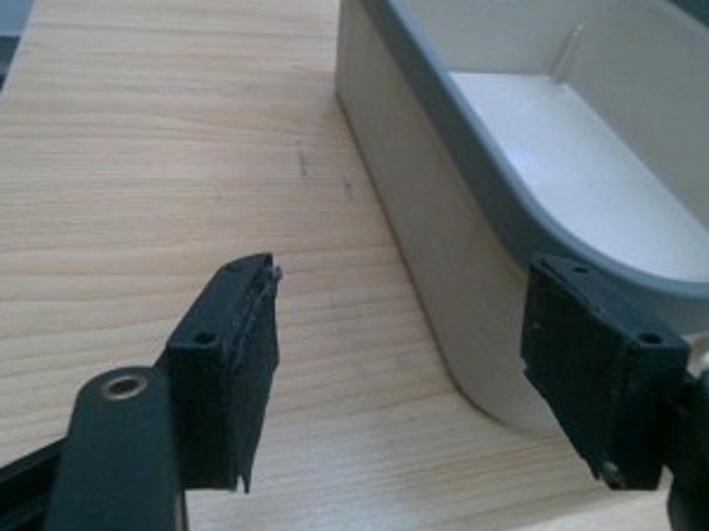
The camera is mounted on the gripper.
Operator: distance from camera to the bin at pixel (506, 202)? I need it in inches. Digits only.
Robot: 5.2
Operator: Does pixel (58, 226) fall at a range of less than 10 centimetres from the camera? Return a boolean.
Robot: false
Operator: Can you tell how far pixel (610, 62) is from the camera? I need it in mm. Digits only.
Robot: 332
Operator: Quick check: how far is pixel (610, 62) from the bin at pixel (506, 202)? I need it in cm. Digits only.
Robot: 26.3
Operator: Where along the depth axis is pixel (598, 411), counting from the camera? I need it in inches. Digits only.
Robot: 3.1
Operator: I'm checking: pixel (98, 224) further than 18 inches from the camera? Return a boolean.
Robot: false
